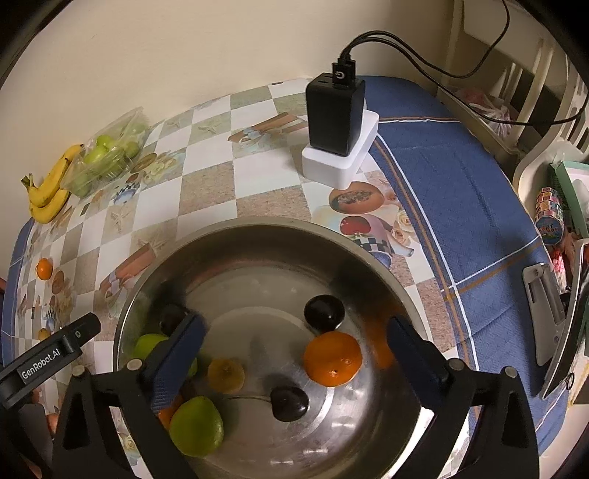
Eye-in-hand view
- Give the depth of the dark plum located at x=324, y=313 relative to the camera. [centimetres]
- 14.0 cm
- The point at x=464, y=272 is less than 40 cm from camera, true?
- yes
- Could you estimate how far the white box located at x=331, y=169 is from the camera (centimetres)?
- 19.1 cm
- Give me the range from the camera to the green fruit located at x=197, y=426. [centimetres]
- 10.6 cm
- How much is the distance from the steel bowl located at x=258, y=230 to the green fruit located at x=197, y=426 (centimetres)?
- 14.7 cm
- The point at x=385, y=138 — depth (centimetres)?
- 23.5 cm
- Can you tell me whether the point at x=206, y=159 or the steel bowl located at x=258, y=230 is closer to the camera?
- the steel bowl located at x=258, y=230
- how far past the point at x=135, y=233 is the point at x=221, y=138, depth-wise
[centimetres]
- 4.7 cm
